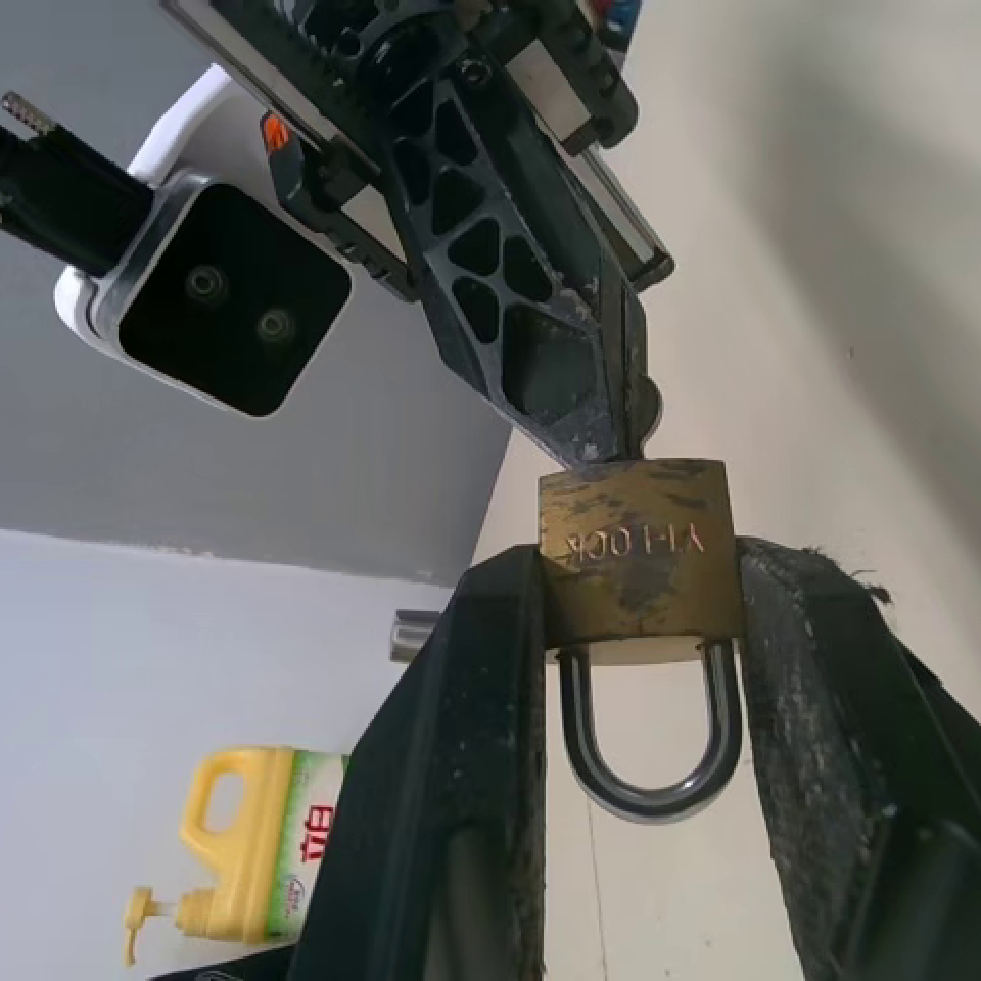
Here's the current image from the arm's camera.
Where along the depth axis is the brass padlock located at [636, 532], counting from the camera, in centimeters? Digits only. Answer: 9.6
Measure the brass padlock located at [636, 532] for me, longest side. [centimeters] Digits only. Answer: 4.4
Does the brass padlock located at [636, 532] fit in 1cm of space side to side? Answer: no
